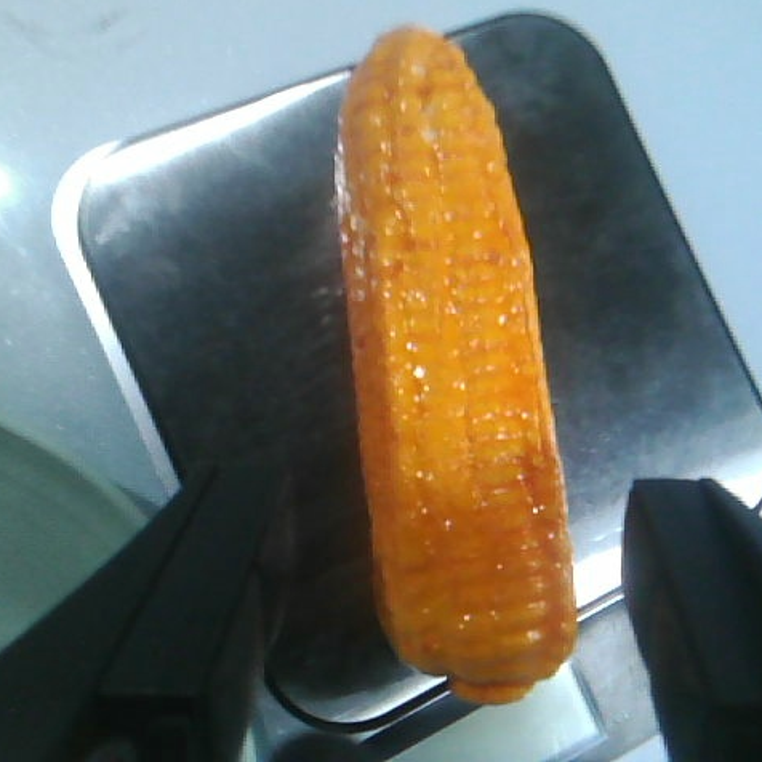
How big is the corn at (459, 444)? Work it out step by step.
True size ≈ 13.3 cm
Opposite edges: (412, 28), (489, 702)
Size in the image = sqrt((489 - 412)^2 + (702 - 28)^2) = 678 px
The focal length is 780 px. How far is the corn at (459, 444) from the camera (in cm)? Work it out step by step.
Distance = focal length * true size / size in the image = 780 * 13.3 / 678 = 15.3 cm
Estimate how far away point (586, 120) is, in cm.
20.4
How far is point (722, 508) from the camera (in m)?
0.099
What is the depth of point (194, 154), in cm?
18.3
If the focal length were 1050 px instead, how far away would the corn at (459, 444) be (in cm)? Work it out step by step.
Distance = focal length * true size / size in the image = 1050 * 13.3 / 678 = 20.6 cm
